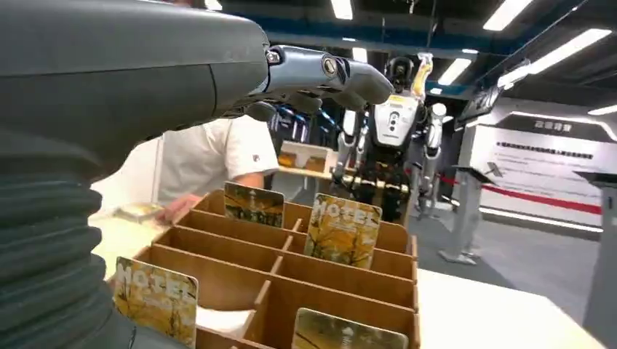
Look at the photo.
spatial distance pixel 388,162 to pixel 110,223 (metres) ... 1.96
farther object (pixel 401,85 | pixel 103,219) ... pixel 401,85
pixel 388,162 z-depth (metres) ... 2.28
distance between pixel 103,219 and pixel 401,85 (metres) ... 2.17
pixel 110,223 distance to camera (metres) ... 0.57
